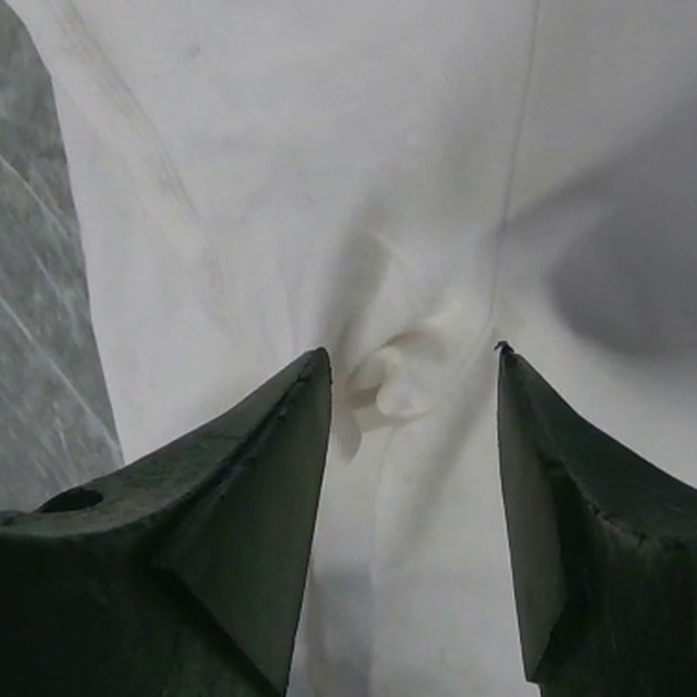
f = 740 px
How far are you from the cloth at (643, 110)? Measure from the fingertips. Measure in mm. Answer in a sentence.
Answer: The straight-line distance between the gripper tips and the cloth at (643, 110) is 69 mm.
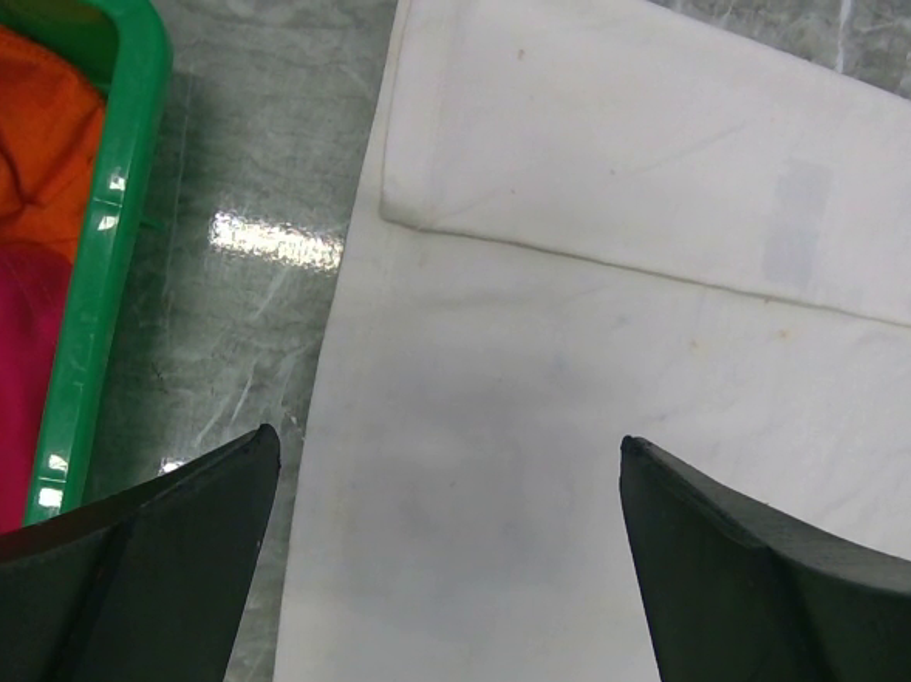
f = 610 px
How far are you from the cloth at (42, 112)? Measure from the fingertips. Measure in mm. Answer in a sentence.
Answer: The straight-line distance between the gripper tips and the cloth at (42, 112) is 180 mm.
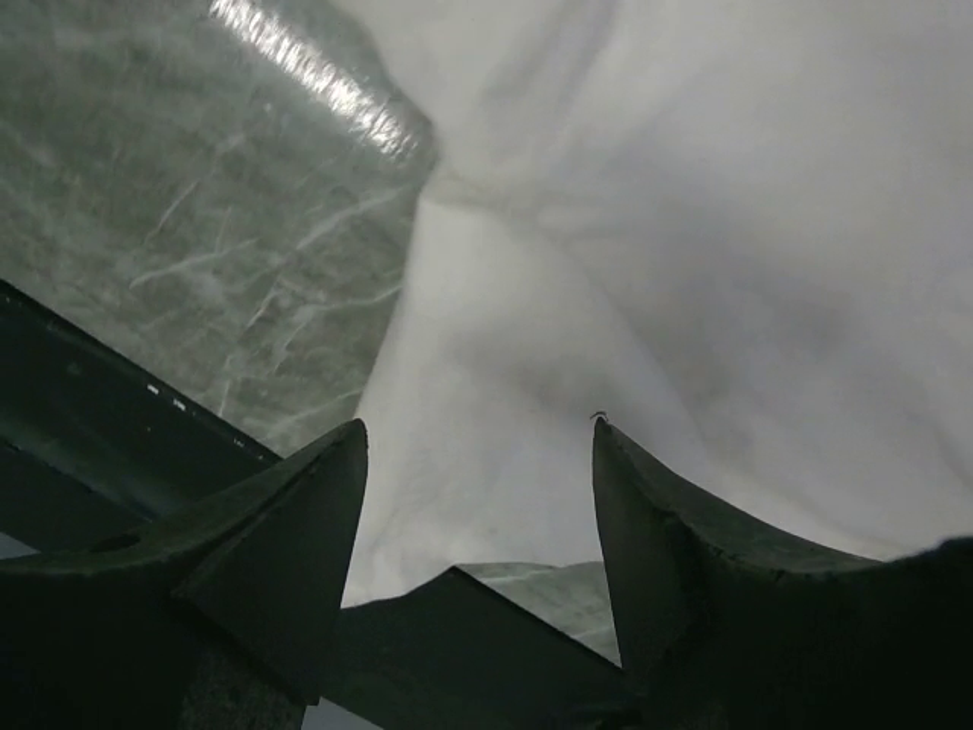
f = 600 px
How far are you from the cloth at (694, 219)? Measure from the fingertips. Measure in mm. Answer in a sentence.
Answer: The straight-line distance between the gripper tips and the cloth at (694, 219) is 96 mm.
